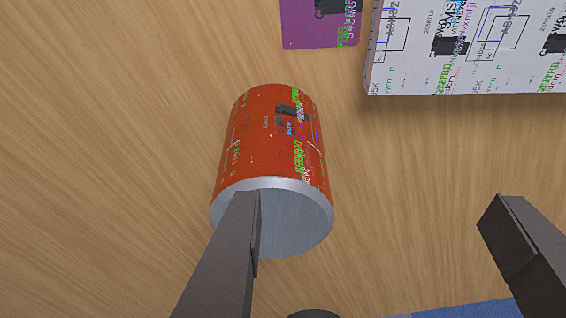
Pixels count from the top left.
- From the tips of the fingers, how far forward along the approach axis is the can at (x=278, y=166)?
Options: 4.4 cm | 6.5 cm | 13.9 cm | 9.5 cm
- 6.5 cm
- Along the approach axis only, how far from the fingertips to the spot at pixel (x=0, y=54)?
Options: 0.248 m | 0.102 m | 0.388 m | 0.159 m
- 0.159 m
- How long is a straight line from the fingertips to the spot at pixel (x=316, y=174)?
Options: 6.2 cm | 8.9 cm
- 8.9 cm
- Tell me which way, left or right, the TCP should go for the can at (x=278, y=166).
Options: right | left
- left
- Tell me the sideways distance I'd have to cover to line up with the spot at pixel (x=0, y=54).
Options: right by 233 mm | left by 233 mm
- left by 233 mm
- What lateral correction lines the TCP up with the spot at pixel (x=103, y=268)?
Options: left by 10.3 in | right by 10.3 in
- left by 10.3 in
